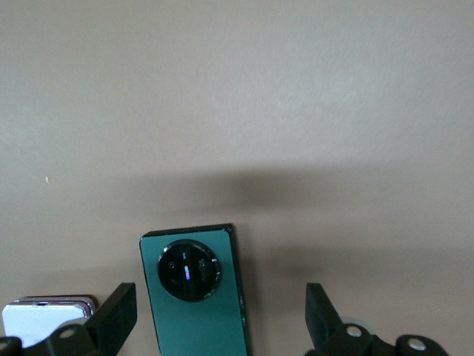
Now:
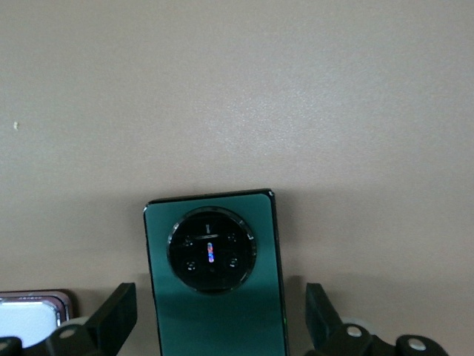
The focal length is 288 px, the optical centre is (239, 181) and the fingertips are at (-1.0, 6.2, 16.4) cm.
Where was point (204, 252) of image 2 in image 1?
[182, 272]
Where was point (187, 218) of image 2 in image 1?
[169, 248]
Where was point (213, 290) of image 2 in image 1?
[191, 299]
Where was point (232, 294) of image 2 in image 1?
[204, 301]
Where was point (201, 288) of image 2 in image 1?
[183, 297]
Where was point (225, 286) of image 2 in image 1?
[199, 296]
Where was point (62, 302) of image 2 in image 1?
[88, 306]
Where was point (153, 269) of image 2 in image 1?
[148, 284]
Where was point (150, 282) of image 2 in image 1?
[147, 293]
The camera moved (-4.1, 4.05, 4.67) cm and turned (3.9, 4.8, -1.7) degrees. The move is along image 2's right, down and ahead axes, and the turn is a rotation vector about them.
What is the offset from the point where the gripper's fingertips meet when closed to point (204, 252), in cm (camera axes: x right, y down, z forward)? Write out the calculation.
Match in image 1: (182, 272)
Lens distortion: small
Without the rotation = (182, 272) rotated by (-3.9, -4.8, 1.7) degrees = (152, 294)
Parallax in x = 152 - 204 = -52 px
Pixels from centre = 152 - 239 = -87 px
Depth = (focal length × move right - pixels from centre × move ahead) / parallax = (288 × (-4.1) - (-87) × 4.67) / (-52) = (-1180.8 - (-406.29)) / (-52) = -774.51 / (-52) = 14.9 cm
Right of the camera = (x - centre x) × depth / focal length = (204 - 239) × 14.9 / 288 = -1.8 cm
Down from the camera = (y - centre y) × depth / focal length = (252 - 181) × 14.9 / 288 = 3.7 cm
From the fingertips = (right, down, depth) - fingertips = (-1.8, 3.7, 14.9) - (-1.0, 6.2, 16.4) = (-0.8, -2.5, -1.5) cm
Between the fingers? no
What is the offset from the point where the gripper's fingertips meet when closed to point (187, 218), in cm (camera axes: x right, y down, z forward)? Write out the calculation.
Match in image 1: (169, 248)
Lens distortion: small
Without the rotation = (169, 248) rotated by (-3.9, -4.8, 1.7) degrees = (139, 268)
Parallax in y = 268 - 218 = 50 px
Pixels from centre = 268 - 181 = 87 px
Depth = (focal length × move down - pixels from centre × move ahead) / parallax = (288 × 4.05 - 87 × 4.67) / 50 = (1166.4 - 406.29) / 50 = 760.11 / 50 = 15.2 cm
Right of the camera = (x - centre x) × depth / focal length = (187 - 239) × 15.2 / 288 = -2.7 cm
Down from the camera = (y - centre y) × depth / focal length = (218 - 181) × 15.2 / 288 = 2.0 cm
From the fingertips = (right, down, depth) - fingertips = (-2.7, 2.0, 15.2) - (-1.0, 6.2, 16.4) = (-1.7, -4.2, -1.2) cm
Between the fingers? no
